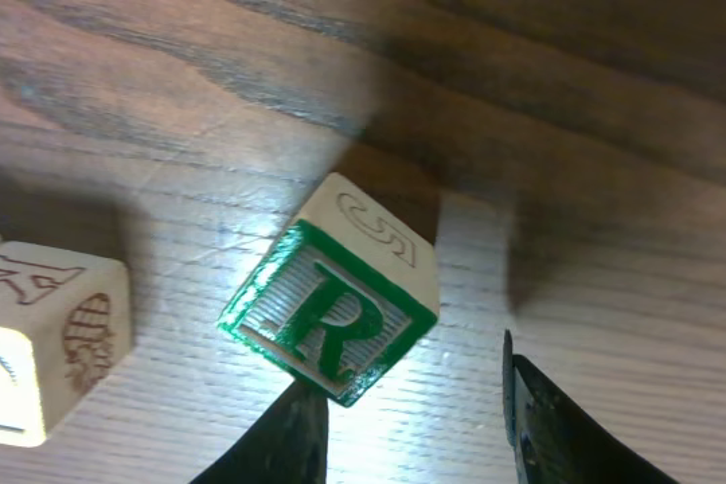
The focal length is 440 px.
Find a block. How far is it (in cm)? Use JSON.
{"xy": [332, 308], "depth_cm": 7.4}
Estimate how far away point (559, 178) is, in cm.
9.6
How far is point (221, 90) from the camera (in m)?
0.09
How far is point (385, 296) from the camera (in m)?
0.07
